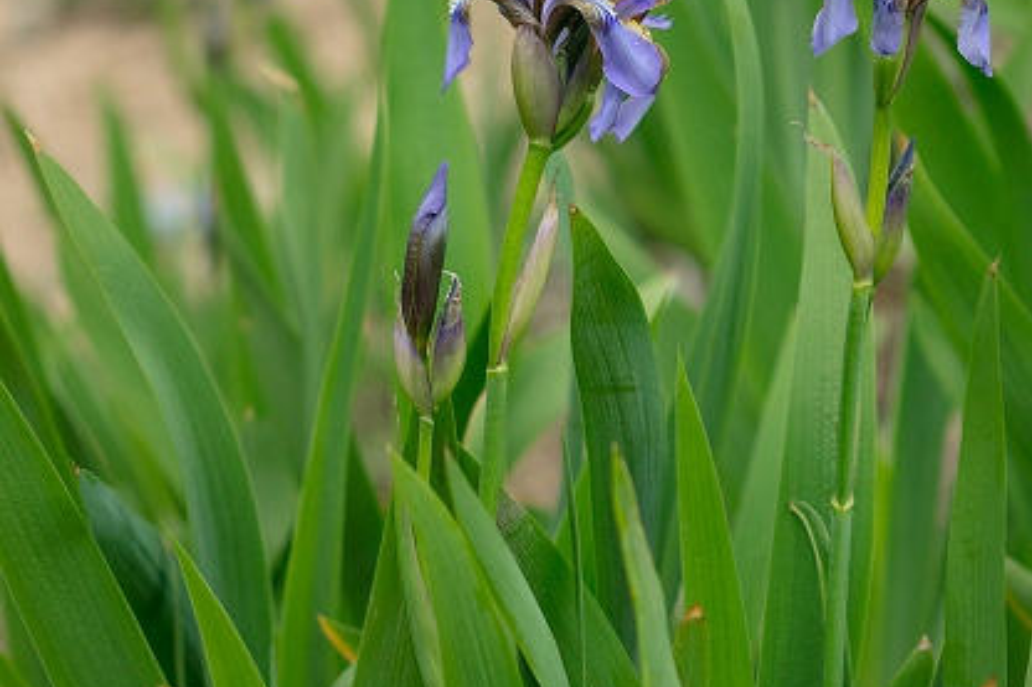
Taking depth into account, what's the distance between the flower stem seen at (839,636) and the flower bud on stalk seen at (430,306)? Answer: Approx. 13.6 cm.
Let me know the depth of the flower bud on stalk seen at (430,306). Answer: Approx. 77.1 cm.
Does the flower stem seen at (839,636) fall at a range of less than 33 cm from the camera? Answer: No.
